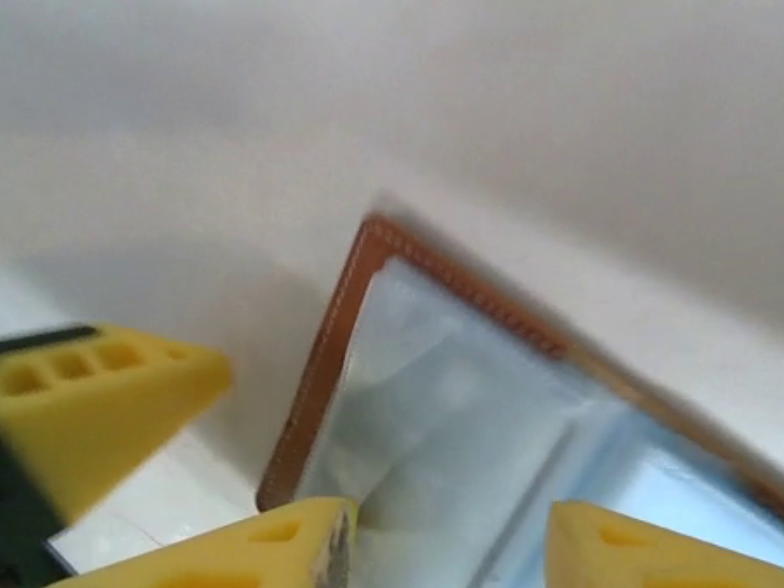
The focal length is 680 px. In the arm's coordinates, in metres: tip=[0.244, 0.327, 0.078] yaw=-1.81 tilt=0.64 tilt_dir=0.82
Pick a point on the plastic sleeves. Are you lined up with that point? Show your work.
Plastic sleeves: at (460, 443)
Where the gripper would land if it went straight down: (603, 404)
Offset right in the image ≈ -0.036 m
Offset up in the image ≈ -0.017 m
Image right, in the arm's axes = (cos(yaw), sin(yaw)) = (cos(-1.81), sin(-1.81)) = (-0.237, -0.972)
Image up, in the arm's axes = (-sin(yaw), cos(yaw)) = (0.972, -0.237)
Move = offset right × image right + offset up × image up = -0.036 × (-0.237, -0.972) + (-0.017) × (0.972, -0.237) = (-0.008, 0.039) m
New position = tip + move = (0.244, 0.327) + (-0.008, 0.039) = (0.236, 0.366) m
Distance to move = √((-0.008)² + 0.039²) = 0.040 m
Lined up (within 0.02 m)? 0.040 ≥ 0.02, so no
